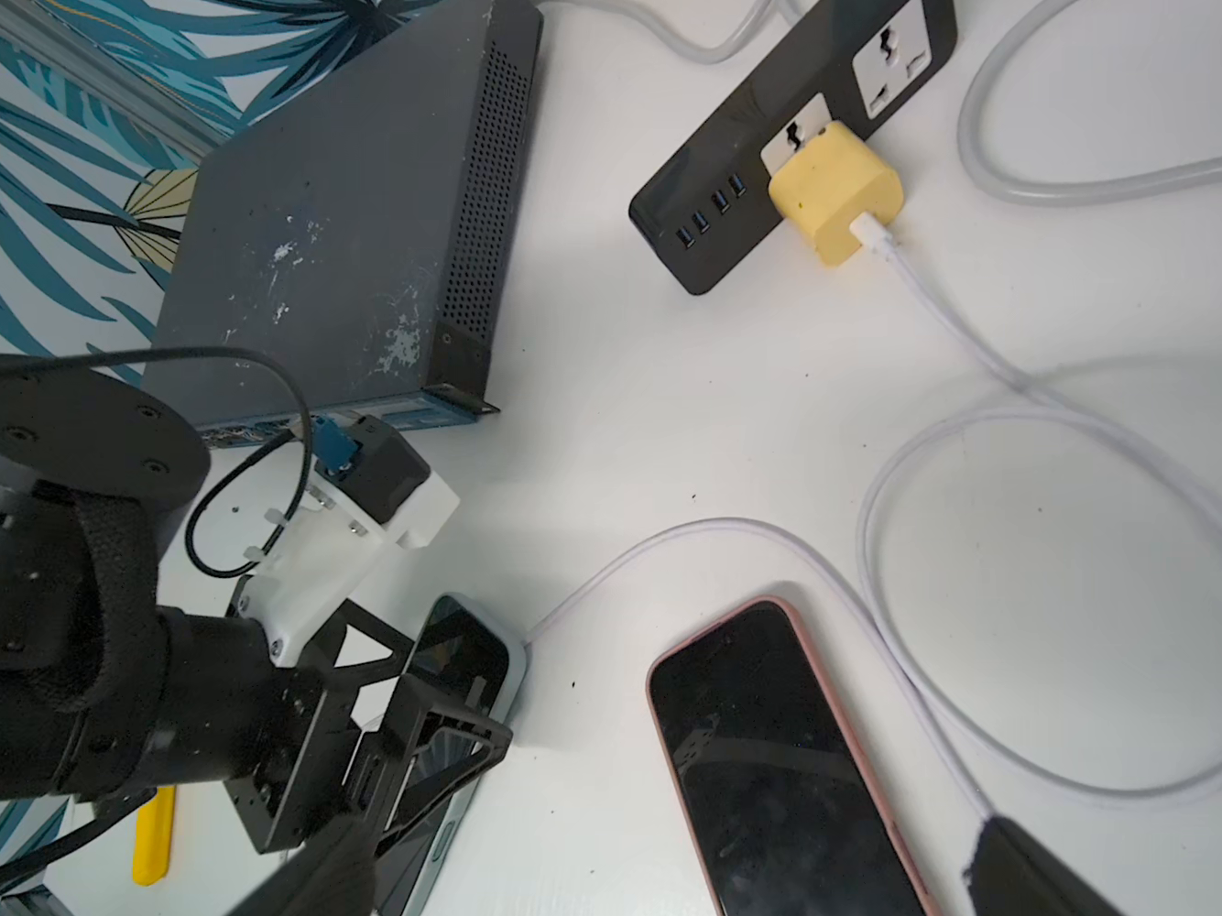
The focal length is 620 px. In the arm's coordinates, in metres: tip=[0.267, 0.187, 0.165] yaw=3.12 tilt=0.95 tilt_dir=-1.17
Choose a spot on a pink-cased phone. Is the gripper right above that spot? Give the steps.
Pink-cased phone: pixel (930, 904)
Spot straight below the gripper: (886, 801)
Gap right in the picture ~ 0.010 m
Gap up in the picture ~ -0.028 m
Picture right, in the arm's axes = (cos(yaw), sin(yaw)) = (cos(3.12), sin(3.12)) = (-1.000, 0.022)
Picture up, in the arm's axes = (-sin(yaw), cos(yaw)) = (-0.022, -1.000)
Move = gap right * picture right + gap up * picture up = 0.010 * (-1.000, 0.022) + (-0.028) * (-0.022, -1.000) = (-0.009, 0.028) m
New position = tip + move = (0.267, 0.187) + (-0.009, 0.028) = (0.258, 0.215) m
Length of the move = sqrt((-0.009)**2 + 0.028**2) = 0.029 m
Lined up (within 0.02 m)? 0.029 >= 0.02, so no
